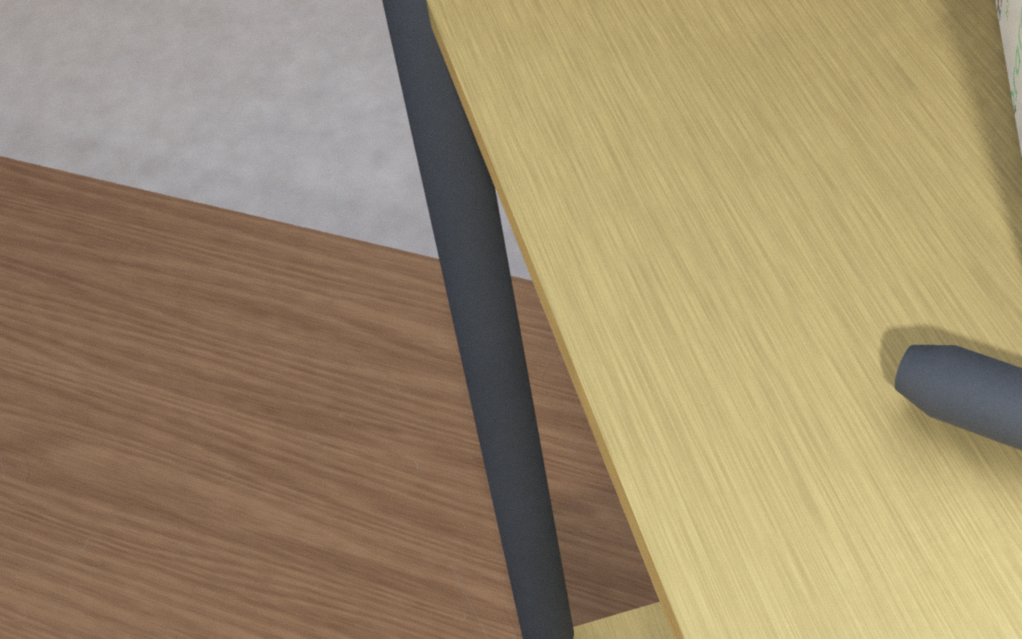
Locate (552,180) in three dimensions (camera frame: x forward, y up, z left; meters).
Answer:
(0.330, 0.030, -0.009)

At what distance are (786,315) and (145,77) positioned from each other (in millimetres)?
2572

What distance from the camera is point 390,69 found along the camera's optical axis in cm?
265.0

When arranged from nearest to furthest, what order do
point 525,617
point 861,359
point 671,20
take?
point 861,359, point 671,20, point 525,617

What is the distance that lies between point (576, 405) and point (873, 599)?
852 millimetres

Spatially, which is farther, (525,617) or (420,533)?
(420,533)

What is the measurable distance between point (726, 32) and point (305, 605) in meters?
0.717

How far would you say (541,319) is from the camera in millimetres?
1163

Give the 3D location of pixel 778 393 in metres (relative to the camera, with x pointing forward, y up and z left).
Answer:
(0.279, -0.013, -0.048)

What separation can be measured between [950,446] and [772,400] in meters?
0.032

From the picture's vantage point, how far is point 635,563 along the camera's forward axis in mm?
995

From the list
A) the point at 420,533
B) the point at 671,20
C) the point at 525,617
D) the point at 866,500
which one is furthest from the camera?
the point at 420,533

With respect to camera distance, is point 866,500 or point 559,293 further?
point 559,293

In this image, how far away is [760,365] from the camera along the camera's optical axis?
0.934 feet

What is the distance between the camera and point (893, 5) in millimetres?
359

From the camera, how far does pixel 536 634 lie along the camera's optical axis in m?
0.585

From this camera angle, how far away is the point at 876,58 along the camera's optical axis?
1.133 ft

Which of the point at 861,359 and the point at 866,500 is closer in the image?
the point at 866,500

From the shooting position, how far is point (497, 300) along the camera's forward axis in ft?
1.519

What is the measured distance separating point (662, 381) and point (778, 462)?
0.093ft

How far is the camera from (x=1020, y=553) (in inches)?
9.79

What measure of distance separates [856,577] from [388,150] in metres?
2.278

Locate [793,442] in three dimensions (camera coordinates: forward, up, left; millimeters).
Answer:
(271, -21, -49)
